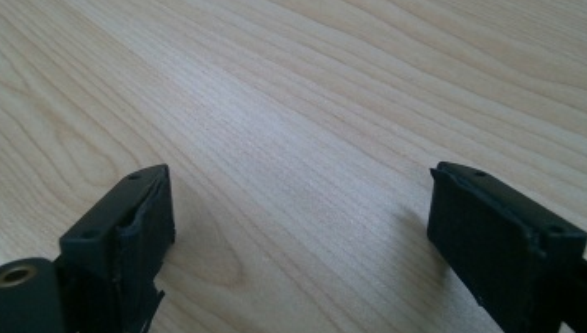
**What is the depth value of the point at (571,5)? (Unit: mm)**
Somewhere near 160 mm.

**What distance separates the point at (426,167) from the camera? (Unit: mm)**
The depth is 118 mm.

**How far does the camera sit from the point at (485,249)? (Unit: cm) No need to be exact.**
7 cm from the camera.

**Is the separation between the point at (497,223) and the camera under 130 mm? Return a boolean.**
true

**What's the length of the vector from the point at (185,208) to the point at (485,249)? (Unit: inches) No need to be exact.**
They're about 3 in apart.

